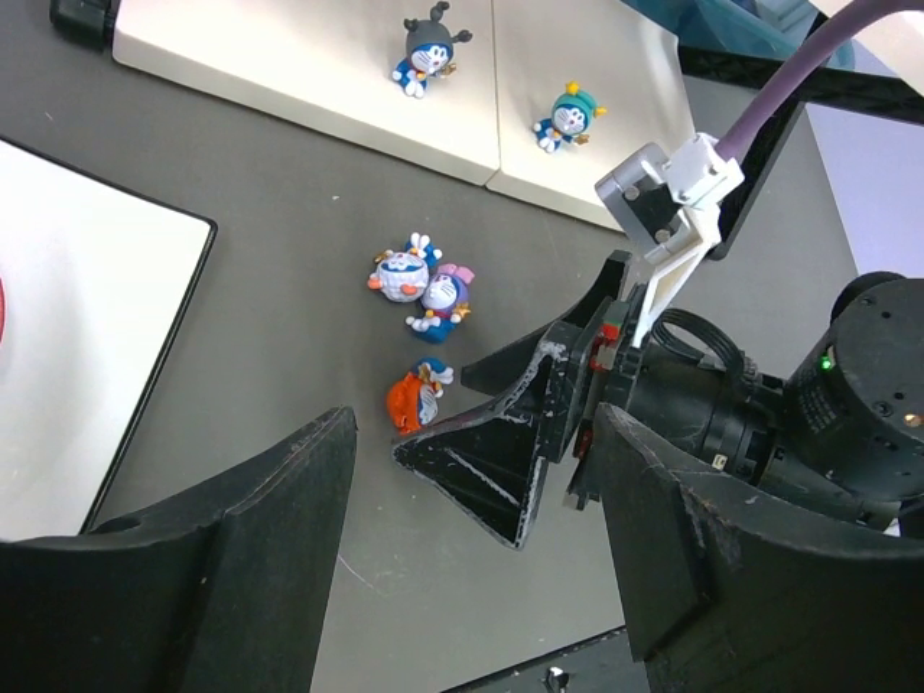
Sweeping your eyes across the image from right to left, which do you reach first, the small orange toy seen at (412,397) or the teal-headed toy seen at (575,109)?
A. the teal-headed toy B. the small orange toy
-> A
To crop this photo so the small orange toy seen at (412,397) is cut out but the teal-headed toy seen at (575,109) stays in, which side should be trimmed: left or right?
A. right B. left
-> B
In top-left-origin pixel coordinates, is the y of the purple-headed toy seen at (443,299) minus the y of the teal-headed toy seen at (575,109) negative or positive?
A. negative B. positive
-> B
